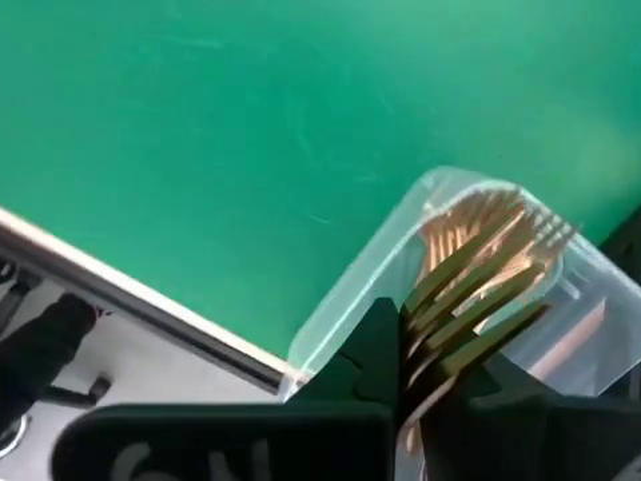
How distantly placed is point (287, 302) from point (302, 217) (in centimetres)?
6.3

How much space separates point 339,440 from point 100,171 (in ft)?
0.879

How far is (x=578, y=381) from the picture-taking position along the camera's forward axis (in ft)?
0.776

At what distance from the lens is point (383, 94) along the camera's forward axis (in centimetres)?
24.4

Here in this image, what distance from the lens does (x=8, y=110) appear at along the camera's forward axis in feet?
0.816

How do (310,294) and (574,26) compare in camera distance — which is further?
(310,294)

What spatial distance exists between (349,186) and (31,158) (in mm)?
182

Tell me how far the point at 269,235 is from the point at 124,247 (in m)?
0.090

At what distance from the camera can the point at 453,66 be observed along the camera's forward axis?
23.7 centimetres

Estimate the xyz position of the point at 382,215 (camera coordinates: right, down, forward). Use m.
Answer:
(0.040, -0.016, 0.273)

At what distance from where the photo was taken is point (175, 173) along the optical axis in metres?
0.263

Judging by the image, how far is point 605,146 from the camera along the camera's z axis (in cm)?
25.4

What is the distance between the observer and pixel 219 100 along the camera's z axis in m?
0.246

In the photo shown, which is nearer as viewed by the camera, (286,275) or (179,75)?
(179,75)

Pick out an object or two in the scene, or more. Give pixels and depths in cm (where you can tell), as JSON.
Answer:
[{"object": "gold fork", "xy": [468, 322]}, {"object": "tines", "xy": [422, 354], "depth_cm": 8.2}]

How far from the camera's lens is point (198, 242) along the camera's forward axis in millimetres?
281

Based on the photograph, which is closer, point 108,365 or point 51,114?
point 51,114

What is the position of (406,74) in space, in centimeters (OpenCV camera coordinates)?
(4.9, -9.3, 23.9)
